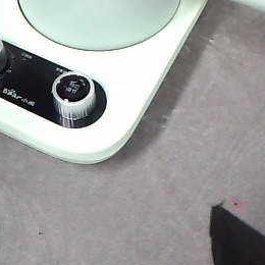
distant one of the surface at (x=150, y=167), the surface at (x=208, y=34) ... surface at (x=208, y=34)
the surface at (x=51, y=59) distance from viewpoint (cm) ... 38.4
the surface at (x=56, y=41) depth value (cm) ... 39.2
range the surface at (x=148, y=59) to the surface at (x=113, y=262) (cm) ... 16.8
camera-to-surface at (x=31, y=221) distance (cm) ... 37.1
measured depth of the surface at (x=113, y=262) (cm) ... 36.0
depth at the surface at (x=148, y=59) (cm) ... 39.0
